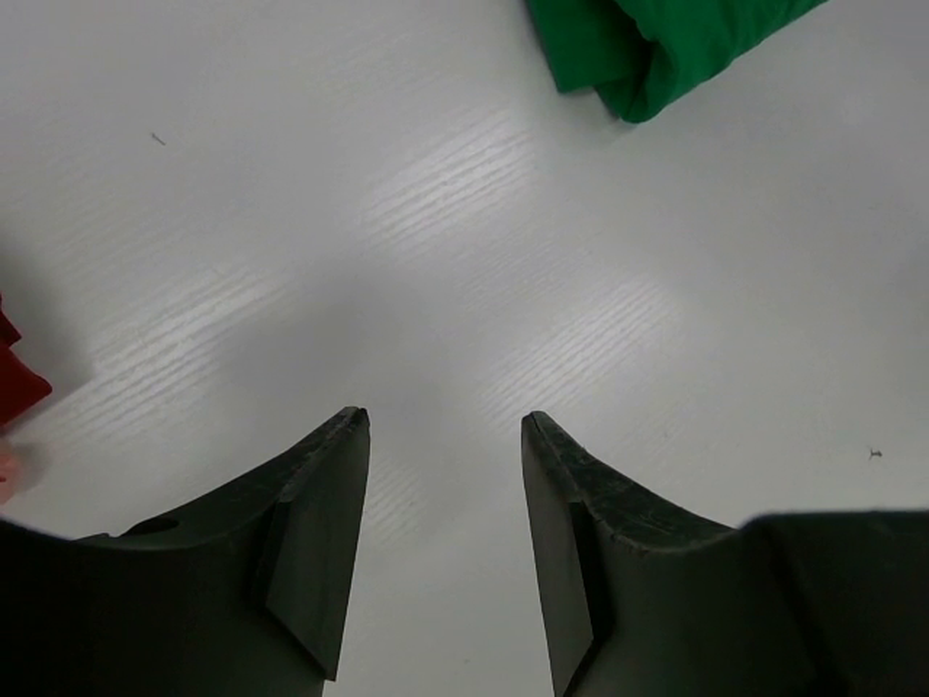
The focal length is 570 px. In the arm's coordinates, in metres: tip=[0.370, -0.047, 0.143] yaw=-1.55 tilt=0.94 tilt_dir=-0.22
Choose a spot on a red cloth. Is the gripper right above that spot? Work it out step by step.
Red cloth: at (23, 388)
Where the gripper would land: (371, 394)
Error right in the picture ≈ -0.128 m
Error up in the picture ≈ 0.007 m
Picture right, in the arm's axes = (cos(yaw), sin(yaw)) = (cos(-1.55), sin(-1.55)) = (0.021, -1.000)
Picture up, in the arm's axes = (-sin(yaw), cos(yaw)) = (1.000, 0.021)
Move = error right · picture right + error up · picture up = -0.128 · (0.021, -1.000) + 0.007 · (1.000, 0.021) = (0.004, 0.128) m
Goal = tip + move = (0.370, -0.047) + (0.004, 0.128) = (0.374, 0.081) m
Distance to move = √(0.004² + 0.128²) = 0.128 m
Lined up (within 0.02 m)? 0.128 ≥ 0.02, so no
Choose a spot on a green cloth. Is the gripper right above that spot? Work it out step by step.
Green cloth: at (643, 51)
Where the gripper would land: (371, 394)
Error right in the picture ≈ 0.134 m
Error up in the picture ≈ 0.174 m
Picture right, in the arm's axes = (cos(yaw), sin(yaw)) = (cos(-1.55), sin(-1.55)) = (0.021, -1.000)
Picture up, in the arm's axes = (-sin(yaw), cos(yaw)) = (1.000, 0.021)
Move = error right · picture right + error up · picture up = 0.134 · (0.021, -1.000) + 0.174 · (1.000, 0.021) = (0.177, -0.130) m
Goal = tip + move = (0.370, -0.047) + (0.177, -0.130) = (0.547, -0.177) m
Distance to move = √(0.177² + (-0.130)²) = 0.220 m
Lined up (within 0.02 m)? 0.220 ≥ 0.02, so no
